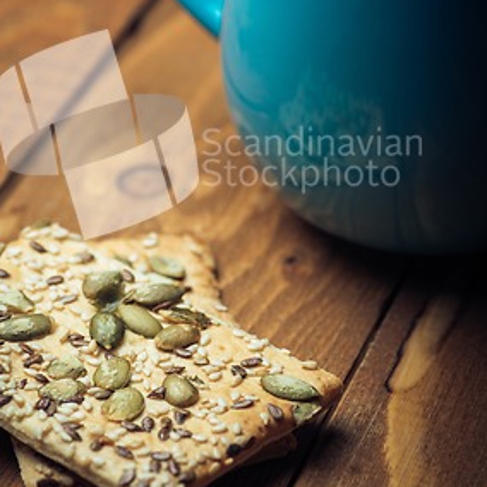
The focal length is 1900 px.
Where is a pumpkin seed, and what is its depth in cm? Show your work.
Pixel: (155, 294)
Edge pixels: (126, 297), (184, 292)
Size in the image = √((184 - 126)² + (297 - 292)²) = 58 px
True size ≈ 1.4 cm
Distance = focal length × true size / size in the image = 1900 × 1.4 / 58 = 45.9 cm
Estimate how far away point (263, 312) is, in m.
0.462
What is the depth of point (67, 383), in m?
0.422
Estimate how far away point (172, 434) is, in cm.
41.3
